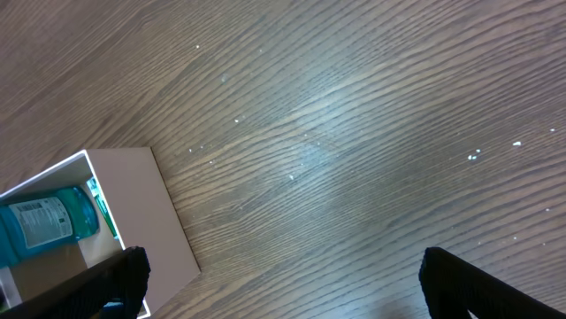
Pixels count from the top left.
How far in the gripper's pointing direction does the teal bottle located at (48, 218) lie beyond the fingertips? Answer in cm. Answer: roughly 22.3 centimetres
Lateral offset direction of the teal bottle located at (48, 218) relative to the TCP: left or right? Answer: left
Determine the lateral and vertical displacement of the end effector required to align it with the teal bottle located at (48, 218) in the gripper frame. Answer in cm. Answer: left by 29.7 centimetres / down by 14.8 centimetres
